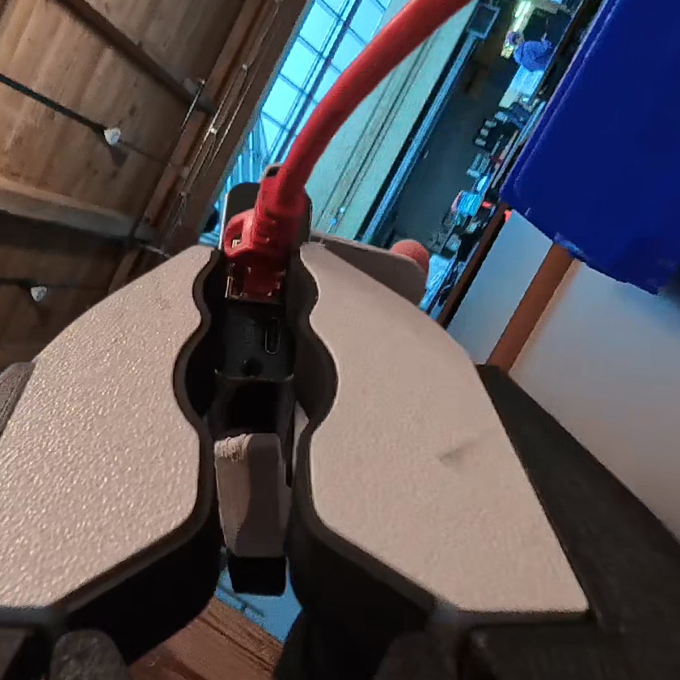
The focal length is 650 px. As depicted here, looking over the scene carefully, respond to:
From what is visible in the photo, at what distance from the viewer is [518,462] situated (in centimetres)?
8.4

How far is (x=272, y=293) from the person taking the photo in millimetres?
137

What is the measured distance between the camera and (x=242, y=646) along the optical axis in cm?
84.0

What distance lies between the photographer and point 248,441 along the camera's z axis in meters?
0.14

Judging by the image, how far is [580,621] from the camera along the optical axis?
69mm

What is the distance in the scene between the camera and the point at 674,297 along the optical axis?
1.233 feet

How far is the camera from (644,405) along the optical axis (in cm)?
33.8

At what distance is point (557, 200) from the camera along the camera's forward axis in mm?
301

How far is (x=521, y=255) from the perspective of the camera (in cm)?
96.6
